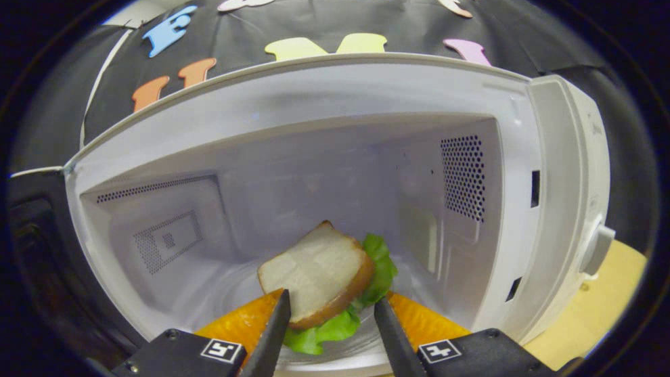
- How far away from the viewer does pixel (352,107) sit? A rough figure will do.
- I'd say 0.07 meters.
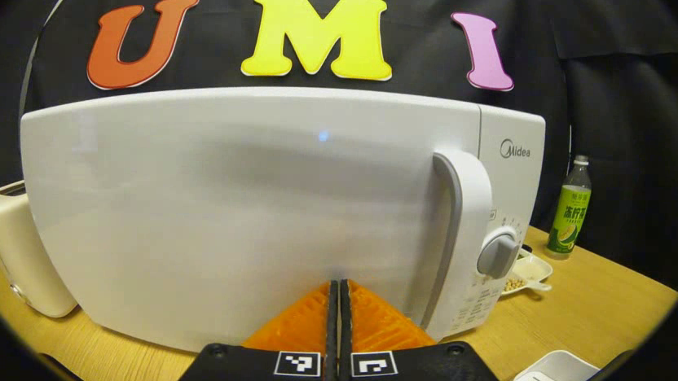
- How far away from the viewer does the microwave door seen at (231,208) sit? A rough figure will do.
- I'd say 0.12 meters.
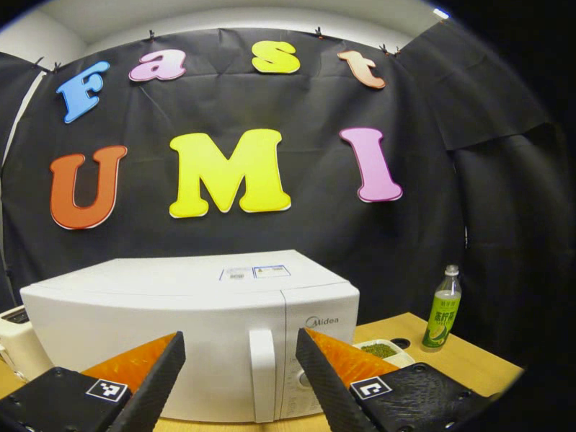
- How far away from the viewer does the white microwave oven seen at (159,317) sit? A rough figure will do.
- I'd say 0.16 meters.
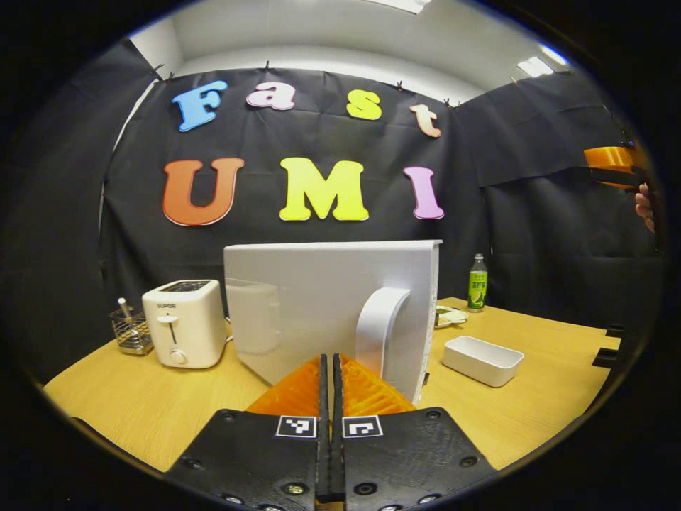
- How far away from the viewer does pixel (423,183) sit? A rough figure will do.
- I'd say 0.93 meters.
